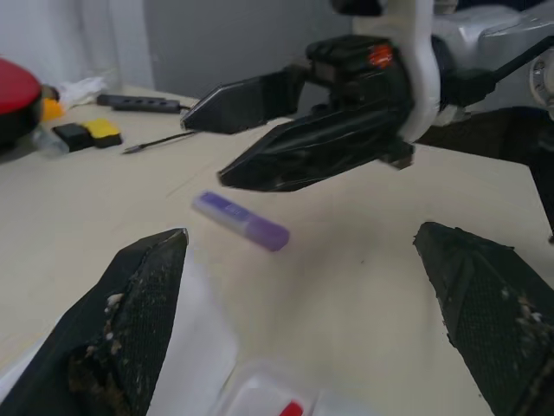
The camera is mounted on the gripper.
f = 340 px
depth of the spot at pixel (358,80) relative to the spot at pixel (251,169), how much more
Answer in centimeters. A rough figure will do.
Answer: Around 3 cm.
Please tell me the depth of the spot at pixel (140,287) as seen from the camera. Answer in centimeters. A rough figure will do.
Answer: Around 7 cm.
Quick one: depth of the spot at pixel (207,401)? Answer in centimeters. A rough figure will do.
Answer: Around 20 cm.
The spot at pixel (185,237) is how far from the camera? Answer in centimeters. A rough figure will do.
Answer: Around 10 cm.
Tell me if the spot at pixel (314,126) is beyond 22 cm from the camera.
Answer: No.
Give me the range from the camera to the spot at pixel (160,107). Answer in centimeters. A rough figure will do.
Answer: Around 64 cm.
